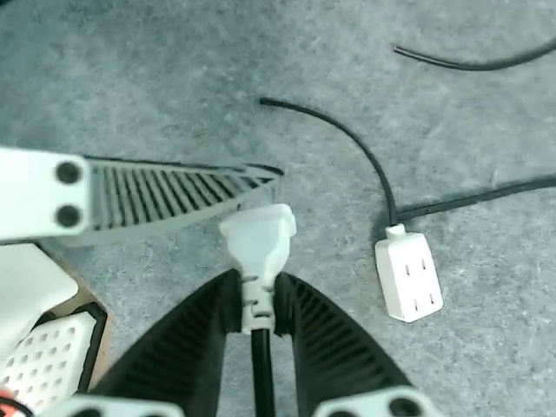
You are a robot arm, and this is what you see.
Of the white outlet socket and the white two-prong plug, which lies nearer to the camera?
the white two-prong plug

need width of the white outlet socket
about 3.2 centimeters

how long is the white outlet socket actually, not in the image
about 5.6 centimeters

